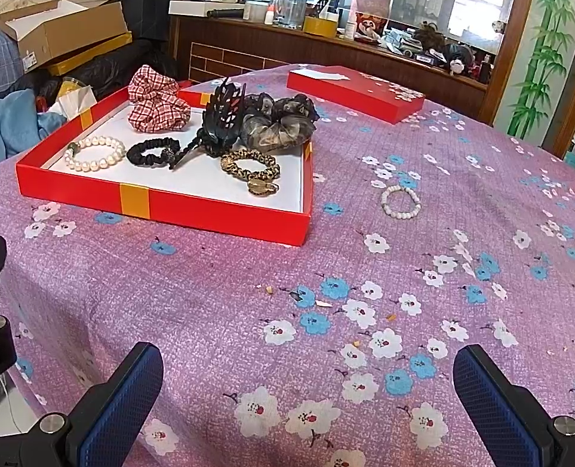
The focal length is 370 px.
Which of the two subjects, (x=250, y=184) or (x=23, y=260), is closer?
(x=23, y=260)

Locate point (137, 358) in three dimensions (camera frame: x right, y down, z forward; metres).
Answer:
(-0.044, 0.036, 0.096)

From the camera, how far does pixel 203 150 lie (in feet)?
1.254

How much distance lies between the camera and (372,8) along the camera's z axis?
3.507 feet

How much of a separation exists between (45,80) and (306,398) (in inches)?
49.29

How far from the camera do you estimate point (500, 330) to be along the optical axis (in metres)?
0.227

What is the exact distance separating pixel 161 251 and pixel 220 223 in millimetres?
51

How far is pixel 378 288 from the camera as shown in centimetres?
26.4

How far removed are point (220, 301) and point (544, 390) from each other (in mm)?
234

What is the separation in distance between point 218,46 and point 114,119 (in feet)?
3.186

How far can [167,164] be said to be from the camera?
13.69 inches

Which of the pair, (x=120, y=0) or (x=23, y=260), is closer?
(x=23, y=260)

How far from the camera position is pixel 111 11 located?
990 millimetres

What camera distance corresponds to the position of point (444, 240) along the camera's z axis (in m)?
0.332

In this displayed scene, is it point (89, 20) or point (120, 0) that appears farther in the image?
point (120, 0)

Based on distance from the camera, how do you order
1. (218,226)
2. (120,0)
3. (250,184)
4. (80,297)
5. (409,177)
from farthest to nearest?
(120,0)
(409,177)
(250,184)
(218,226)
(80,297)

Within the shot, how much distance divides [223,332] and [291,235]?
4.27 inches

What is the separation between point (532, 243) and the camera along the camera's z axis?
36.3 cm

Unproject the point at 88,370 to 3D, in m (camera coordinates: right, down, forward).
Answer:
(-0.147, 0.098, 0.227)

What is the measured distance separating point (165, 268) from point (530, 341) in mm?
280

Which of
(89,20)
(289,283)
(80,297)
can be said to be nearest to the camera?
(80,297)

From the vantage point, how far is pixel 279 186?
0.354m

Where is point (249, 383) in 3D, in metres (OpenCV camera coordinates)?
(-0.020, 0.078, 0.180)
